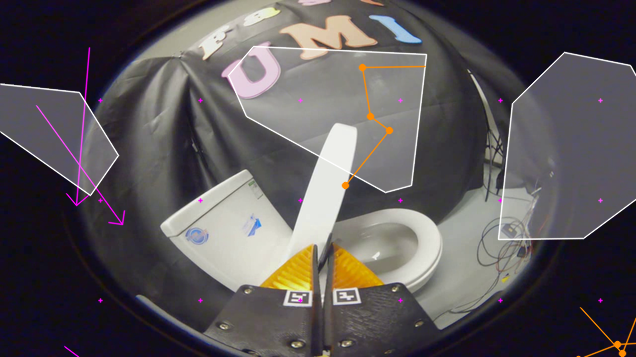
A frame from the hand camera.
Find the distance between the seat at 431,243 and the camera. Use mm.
280 mm.
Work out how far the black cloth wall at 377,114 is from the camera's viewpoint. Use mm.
565 mm.
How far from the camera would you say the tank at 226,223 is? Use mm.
336 mm.
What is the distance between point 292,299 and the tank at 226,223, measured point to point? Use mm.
353 mm.
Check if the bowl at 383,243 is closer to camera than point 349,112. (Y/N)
Y.
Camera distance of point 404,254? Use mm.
349 mm.
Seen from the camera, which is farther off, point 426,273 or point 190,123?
Point 190,123.
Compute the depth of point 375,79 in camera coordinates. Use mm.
495 mm.
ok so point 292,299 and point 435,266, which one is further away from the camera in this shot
Point 435,266.
